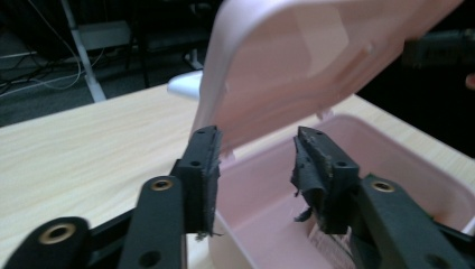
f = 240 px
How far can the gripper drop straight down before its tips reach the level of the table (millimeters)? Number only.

217

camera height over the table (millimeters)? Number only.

297

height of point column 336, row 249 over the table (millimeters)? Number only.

36

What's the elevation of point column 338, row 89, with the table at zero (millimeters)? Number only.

161

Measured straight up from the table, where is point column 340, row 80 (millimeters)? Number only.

175

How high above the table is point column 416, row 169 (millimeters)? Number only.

110

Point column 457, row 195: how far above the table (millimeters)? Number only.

111

